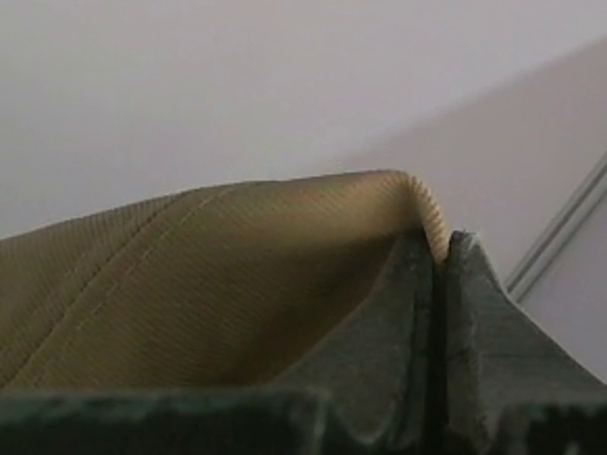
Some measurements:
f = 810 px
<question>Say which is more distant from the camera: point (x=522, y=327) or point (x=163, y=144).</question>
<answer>Point (x=163, y=144)</answer>
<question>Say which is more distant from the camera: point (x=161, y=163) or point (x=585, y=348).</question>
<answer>Point (x=585, y=348)</answer>
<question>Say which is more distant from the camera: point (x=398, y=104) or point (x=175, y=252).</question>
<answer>Point (x=398, y=104)</answer>
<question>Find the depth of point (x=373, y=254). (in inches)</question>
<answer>5.7 inches</answer>
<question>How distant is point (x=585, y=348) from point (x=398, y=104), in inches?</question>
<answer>16.8 inches</answer>
